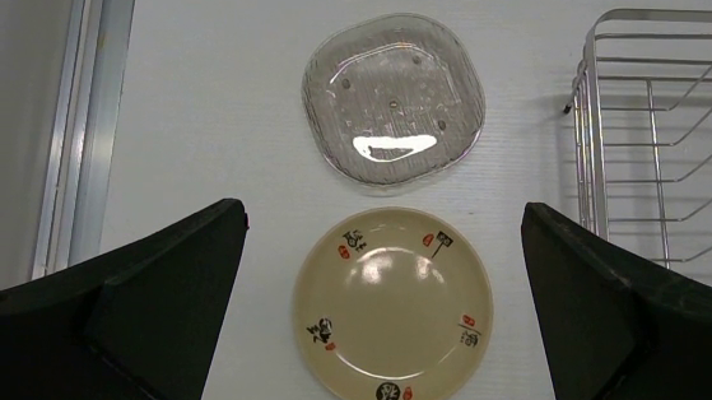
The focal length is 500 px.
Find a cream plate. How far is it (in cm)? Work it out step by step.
Position in the image: (392, 308)
Edge pixels: (292, 312), (493, 312)
Size in pixels = 493 − 292 = 201 px
Physical size ≈ 15.5 cm
Distance = focal length × physical size / size in pixels = 500 × 15.5 / 201 = 38.6 cm
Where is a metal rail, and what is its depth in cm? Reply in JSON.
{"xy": [89, 63], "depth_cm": 47.3}
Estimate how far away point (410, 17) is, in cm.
44.1
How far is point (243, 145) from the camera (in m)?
0.42
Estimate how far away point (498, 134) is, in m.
0.43
